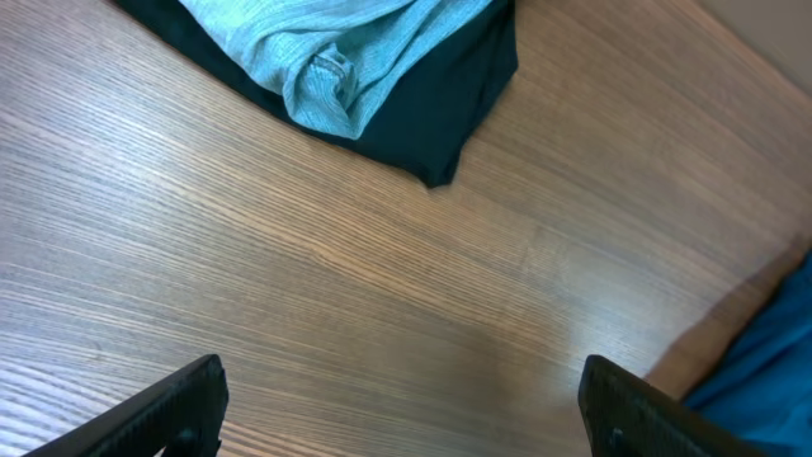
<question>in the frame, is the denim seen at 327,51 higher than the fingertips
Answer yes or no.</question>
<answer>Yes.</answer>
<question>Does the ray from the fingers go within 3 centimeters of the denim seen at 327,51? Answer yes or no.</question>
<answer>no</answer>
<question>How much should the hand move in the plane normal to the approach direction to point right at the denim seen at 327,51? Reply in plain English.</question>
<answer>The alignment correction needed for the denim seen at 327,51 in the end effector's frame is 1.8 inches left and 2.4 inches up.</answer>
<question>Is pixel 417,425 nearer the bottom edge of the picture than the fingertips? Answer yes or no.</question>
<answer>Yes.</answer>
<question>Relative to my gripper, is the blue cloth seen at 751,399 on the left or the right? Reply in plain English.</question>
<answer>Relative to the end effector, the blue cloth seen at 751,399 falls on the right.</answer>
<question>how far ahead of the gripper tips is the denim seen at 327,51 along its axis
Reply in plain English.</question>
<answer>To be level with the denim seen at 327,51, the gripper must still advance 7.5 inches.</answer>
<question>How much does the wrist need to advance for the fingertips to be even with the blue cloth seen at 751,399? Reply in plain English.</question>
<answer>Along where the gripper points, the separation between its tips and the blue cloth seen at 751,399 is 7.6 inches.</answer>
